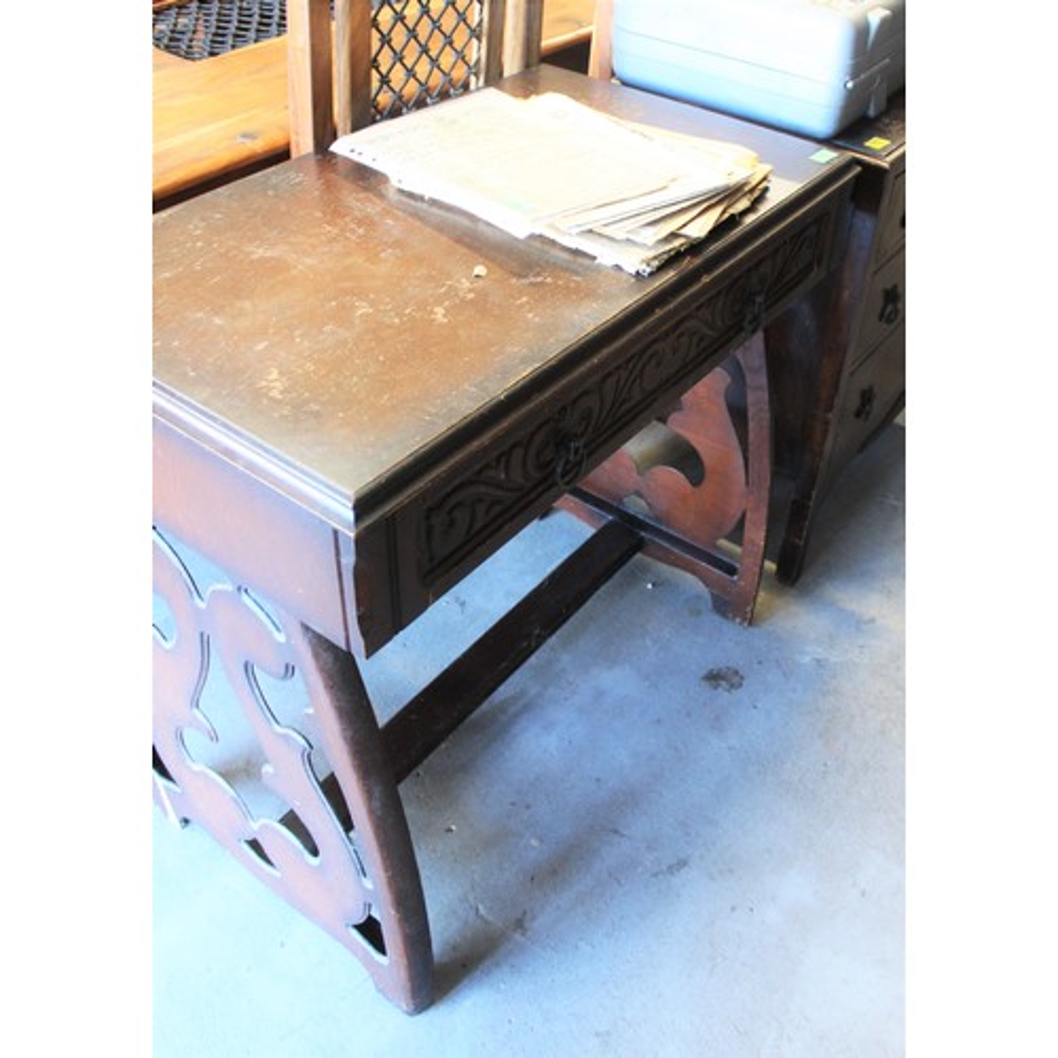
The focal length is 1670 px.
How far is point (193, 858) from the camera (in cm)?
185.2
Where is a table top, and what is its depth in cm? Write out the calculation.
Location: (390, 309)
Edges: (155, 386), (841, 163)
Apparent size = √((841 − 155)² + (386 − 163)²) = 721 px
True size ≈ 61.5 cm
Distance = focal length × true size ÷ apparent size = 1670 × 61.5 ÷ 721 = 142.4 cm
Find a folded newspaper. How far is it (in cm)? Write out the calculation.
Location: (566, 174)
Edges: (337, 140), (748, 204)
Apparent size = √((748 − 337)² + (204 − 140)²) = 416 px
True size ≈ 39.5 cm
Distance = focal length × true size ÷ apparent size = 1670 × 39.5 ÷ 416 = 158.6 cm
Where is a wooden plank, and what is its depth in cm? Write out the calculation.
Location: (504, 648)
Edges: (390, 758), (631, 530)
Apparent size = √((631 − 390)² + (758 − 530)²) = 332 px
True size ≈ 39.1 cm
Distance = focal length × true size ÷ apparent size = 1670 × 39.1 ÷ 332 = 196.7 cm
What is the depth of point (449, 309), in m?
1.445
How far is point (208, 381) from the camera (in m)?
1.344
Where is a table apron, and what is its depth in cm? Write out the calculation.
Location: (582, 415)
Edges: (358, 597), (849, 187)
Apparent size = √((849 − 358)² + (597 − 187)²) = 640 px
True size ≈ 55.7 cm
Distance = focal length × true size ÷ apparent size = 1670 × 55.7 ÷ 640 = 145.3 cm
